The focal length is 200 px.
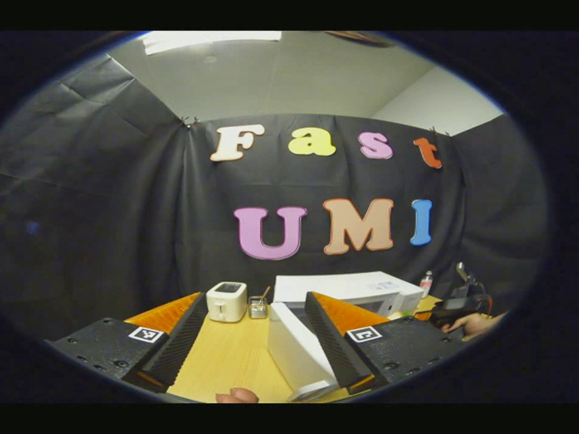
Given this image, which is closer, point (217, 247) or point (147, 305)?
point (147, 305)

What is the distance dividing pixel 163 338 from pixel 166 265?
85.1cm

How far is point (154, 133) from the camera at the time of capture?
647mm

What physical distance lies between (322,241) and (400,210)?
0.467 meters

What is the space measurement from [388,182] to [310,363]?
964mm

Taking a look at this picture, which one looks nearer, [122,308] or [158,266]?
[122,308]

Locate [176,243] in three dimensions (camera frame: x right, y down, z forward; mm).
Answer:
(-535, 143, 805)

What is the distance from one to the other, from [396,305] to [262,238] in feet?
2.014

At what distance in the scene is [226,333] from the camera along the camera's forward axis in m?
0.543

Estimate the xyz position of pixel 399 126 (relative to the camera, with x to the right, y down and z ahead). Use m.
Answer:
(0.747, -0.657, 0.989)

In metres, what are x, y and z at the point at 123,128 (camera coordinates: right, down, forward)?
(-0.615, -0.404, 0.462)

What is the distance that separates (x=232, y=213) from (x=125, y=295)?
0.617m

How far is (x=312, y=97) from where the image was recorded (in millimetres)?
1462

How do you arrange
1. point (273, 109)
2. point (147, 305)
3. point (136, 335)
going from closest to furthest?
point (136, 335) < point (147, 305) < point (273, 109)

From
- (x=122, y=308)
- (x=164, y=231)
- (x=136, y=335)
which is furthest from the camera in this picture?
(x=164, y=231)

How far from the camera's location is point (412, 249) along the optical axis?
88.5 cm

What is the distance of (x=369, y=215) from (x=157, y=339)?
0.939m

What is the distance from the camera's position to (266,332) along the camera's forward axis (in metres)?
0.589

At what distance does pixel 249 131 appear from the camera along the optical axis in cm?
89.9

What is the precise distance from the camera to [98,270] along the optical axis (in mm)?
367

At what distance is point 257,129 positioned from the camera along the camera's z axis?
904 mm

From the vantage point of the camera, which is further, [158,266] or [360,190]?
[360,190]

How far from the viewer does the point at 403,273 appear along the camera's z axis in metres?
0.865
